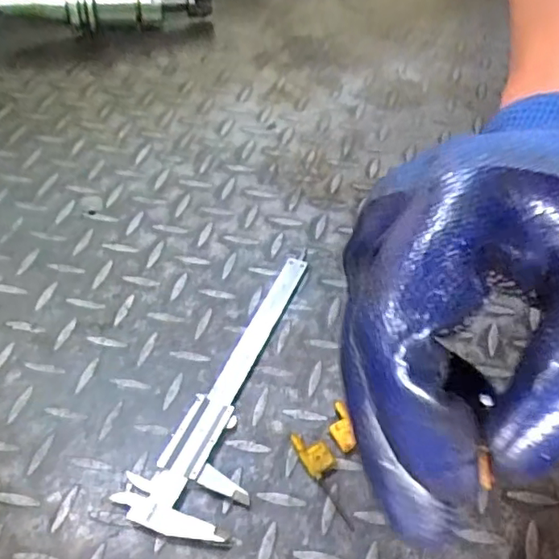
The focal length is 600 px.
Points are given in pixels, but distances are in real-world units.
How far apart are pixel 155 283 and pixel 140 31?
1.232 ft

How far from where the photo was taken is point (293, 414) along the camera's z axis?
1.279 feet

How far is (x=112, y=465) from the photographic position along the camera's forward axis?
1.179 feet

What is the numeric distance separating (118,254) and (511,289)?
0.373 m

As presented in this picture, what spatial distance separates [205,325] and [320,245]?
11.6 cm

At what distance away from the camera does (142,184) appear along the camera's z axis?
0.530 m

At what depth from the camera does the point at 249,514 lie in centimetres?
34.2

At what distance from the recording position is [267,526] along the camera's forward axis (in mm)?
338

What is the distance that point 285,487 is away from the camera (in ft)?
1.161

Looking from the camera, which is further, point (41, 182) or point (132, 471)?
point (41, 182)

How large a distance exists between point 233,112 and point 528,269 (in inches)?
18.98

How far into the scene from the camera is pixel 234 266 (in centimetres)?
47.6

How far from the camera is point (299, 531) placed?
13.22 inches

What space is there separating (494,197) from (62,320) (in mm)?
355

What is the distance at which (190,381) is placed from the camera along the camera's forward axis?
1.326 feet

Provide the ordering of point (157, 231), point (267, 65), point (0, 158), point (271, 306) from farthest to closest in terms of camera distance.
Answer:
point (267, 65) → point (0, 158) → point (157, 231) → point (271, 306)

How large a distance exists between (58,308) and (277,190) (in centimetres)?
20.5

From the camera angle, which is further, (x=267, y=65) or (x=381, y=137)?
(x=267, y=65)

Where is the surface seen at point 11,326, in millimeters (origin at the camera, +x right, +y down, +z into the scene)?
(-185, 34, 429)

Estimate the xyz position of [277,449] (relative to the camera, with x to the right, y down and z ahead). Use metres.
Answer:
(-0.001, 0.107, 0.370)

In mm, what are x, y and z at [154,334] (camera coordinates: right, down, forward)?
(-88, 40, 430)

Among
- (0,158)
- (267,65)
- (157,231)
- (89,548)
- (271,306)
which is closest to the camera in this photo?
(89,548)

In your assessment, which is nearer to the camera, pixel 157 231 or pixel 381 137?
pixel 157 231
